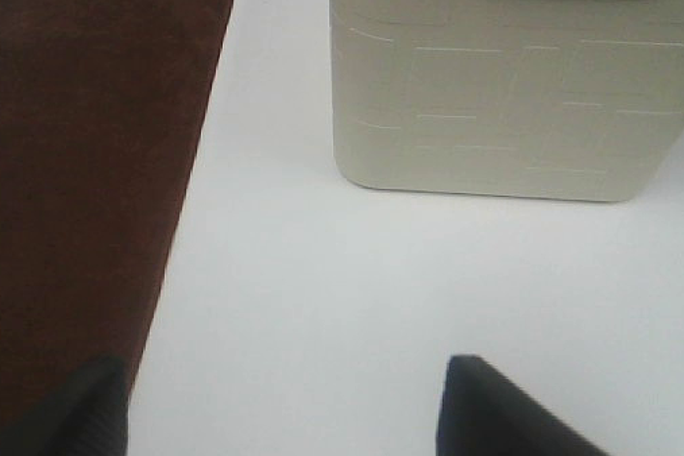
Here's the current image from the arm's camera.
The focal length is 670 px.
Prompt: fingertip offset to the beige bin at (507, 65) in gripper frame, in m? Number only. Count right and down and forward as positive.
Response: (0.128, -0.025, 0.272)

